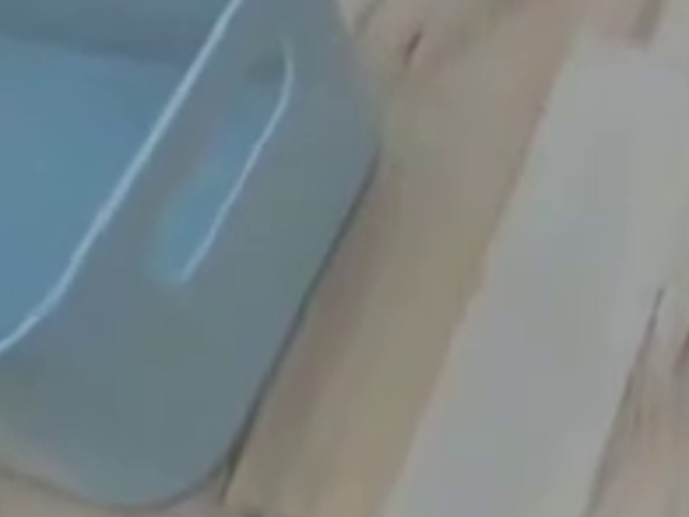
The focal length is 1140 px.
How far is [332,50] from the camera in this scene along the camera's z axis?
27.2cm

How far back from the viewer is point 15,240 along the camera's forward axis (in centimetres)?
32.9

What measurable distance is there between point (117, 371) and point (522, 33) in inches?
6.12

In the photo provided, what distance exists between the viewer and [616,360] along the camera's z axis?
253 mm

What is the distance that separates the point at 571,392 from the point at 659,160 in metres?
0.07

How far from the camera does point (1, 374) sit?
204 mm

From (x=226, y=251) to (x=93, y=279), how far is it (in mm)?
43

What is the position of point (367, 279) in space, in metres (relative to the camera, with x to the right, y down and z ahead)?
(0.006, 0.006, 0.287)

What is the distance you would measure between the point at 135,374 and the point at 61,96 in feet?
0.48

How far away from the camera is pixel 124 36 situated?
13.53 inches

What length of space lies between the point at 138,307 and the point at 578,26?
0.15 m

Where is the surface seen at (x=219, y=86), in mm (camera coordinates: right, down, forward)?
(-23, -32, 231)

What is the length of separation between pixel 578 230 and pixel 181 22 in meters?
0.12

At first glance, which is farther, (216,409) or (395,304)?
(395,304)

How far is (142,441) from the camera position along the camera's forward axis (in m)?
0.24

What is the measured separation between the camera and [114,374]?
0.22 m

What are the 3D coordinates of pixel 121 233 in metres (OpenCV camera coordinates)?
(-0.039, -0.004, 0.211)

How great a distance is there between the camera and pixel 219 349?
25.2 centimetres

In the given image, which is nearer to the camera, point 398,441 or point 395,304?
point 398,441

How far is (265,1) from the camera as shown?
0.787 ft
